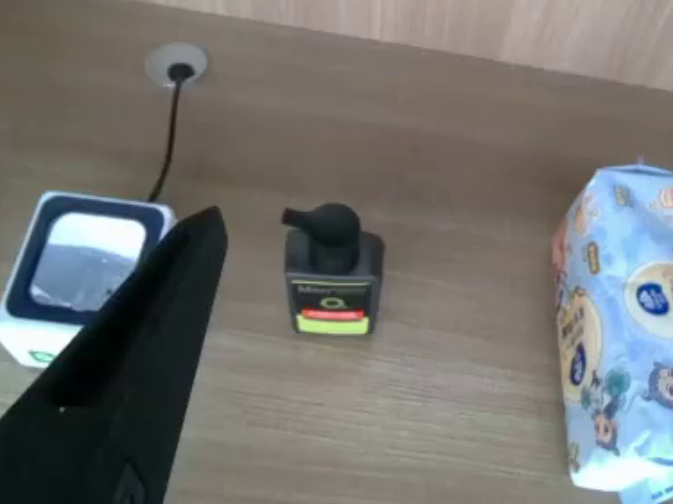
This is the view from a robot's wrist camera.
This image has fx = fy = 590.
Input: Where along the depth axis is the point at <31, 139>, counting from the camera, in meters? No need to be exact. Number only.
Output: 0.54
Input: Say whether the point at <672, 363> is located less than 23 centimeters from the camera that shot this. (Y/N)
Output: N
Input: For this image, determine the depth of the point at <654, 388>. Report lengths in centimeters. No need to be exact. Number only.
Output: 34
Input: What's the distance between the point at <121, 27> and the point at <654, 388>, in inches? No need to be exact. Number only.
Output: 23
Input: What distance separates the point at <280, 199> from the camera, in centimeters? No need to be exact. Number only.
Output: 52
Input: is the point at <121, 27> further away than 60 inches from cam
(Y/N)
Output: N
